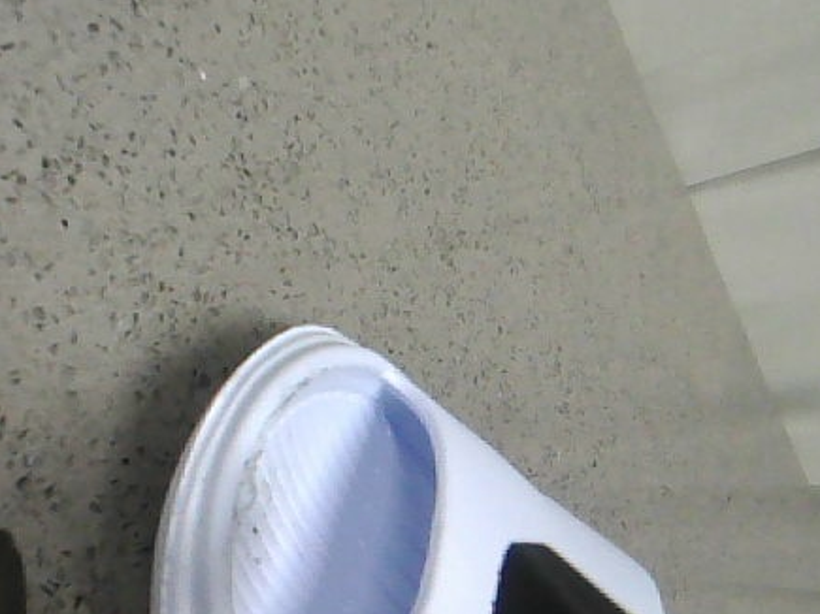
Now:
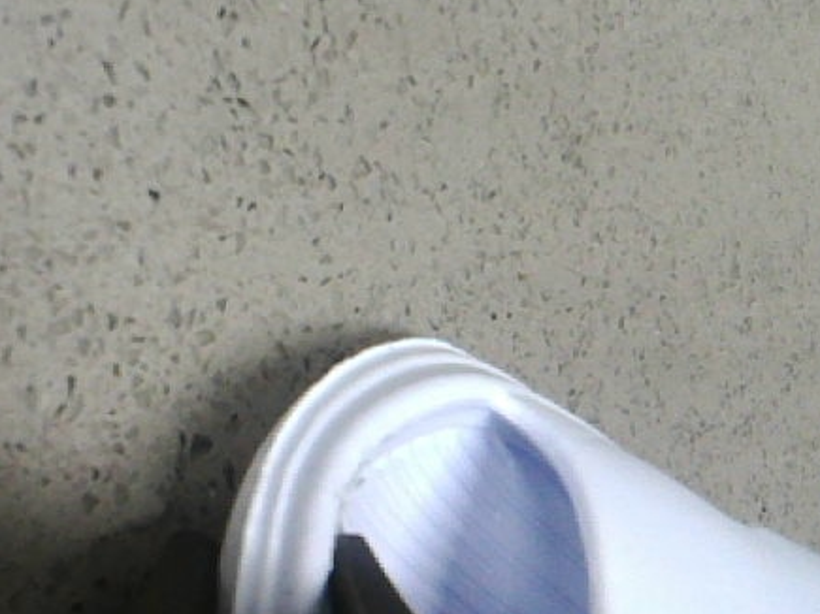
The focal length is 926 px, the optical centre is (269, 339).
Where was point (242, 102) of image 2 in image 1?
[245, 171]
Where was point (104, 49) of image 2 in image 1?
[171, 121]
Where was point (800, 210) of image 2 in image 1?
[605, 335]
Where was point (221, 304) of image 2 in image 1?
[224, 294]
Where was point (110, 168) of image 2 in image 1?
[168, 192]
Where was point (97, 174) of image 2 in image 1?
[160, 194]
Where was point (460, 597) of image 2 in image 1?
[368, 501]
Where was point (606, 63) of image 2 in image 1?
[473, 200]
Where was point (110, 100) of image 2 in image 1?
[172, 152]
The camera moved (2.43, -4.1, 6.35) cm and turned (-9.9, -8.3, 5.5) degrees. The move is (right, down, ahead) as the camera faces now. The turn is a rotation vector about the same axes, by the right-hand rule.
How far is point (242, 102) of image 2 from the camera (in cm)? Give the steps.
Same point in image 1: (245, 171)
Lens distortion: small
With the camera's turn undone = (245, 171) rotated by (9.9, 8.3, -5.5) degrees = (357, -6)
Shift in x = 357 − 242 = 115 px
Pixels from centre = 357 − 269 = 88 px
Depth = (focal length × move right − pixels from centre × move ahead) / shift = (926 × 2.43 − 88 × 6.35) / 115 = (2250.18 − 558.8) / 115 = 1691.38 / 115 = 14.7 cm
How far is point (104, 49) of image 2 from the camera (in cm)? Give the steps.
Same point in image 1: (171, 121)
Lens distortion: small
With the camera's turn undone = (171, 121) rotated by (9.9, 8.3, -5.5) degrees = (274, -50)
Shift in x = 274 − 104 = 170 px
Pixels from centre = 274 − 269 = 5 px
Depth = (focal length × move right − pixels from centre × move ahead) / shift = (926 × 2.43 − 5 × 6.35) / 170 = (2250.18 − 31.75) / 170 = 2218.43 / 170 = 13.0 cm
